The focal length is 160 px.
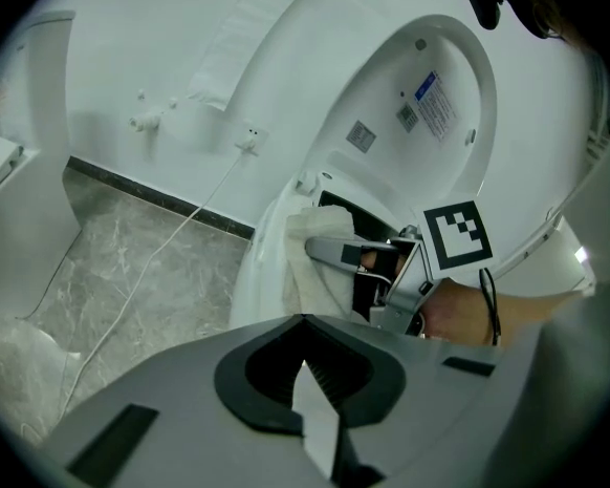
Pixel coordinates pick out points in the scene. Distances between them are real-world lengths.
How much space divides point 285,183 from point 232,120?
261 millimetres

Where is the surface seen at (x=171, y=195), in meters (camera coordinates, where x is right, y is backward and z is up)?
(-0.558, -0.524, 0.201)

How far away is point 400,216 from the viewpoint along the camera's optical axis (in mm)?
376

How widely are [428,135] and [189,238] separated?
2.752 ft

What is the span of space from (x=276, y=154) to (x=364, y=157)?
0.984 feet

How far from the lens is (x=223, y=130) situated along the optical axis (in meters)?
0.377

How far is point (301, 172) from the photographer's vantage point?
0.242 metres

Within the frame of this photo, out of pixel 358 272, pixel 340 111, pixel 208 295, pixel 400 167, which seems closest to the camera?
pixel 358 272

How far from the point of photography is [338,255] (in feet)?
0.537

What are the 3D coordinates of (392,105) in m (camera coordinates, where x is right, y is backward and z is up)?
(0.154, -0.200, 0.240)

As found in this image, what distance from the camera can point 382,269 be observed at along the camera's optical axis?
0.139 metres

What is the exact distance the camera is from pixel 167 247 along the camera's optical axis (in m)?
0.498

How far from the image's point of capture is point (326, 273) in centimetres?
18.4

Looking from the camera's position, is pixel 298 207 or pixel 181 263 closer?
pixel 298 207

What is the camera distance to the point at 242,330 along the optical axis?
0.083 metres

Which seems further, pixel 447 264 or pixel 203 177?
pixel 203 177

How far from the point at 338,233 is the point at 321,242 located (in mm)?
27

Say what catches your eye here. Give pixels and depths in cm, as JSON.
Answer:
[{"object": "cloth", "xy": [323, 223], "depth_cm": 19.6}]
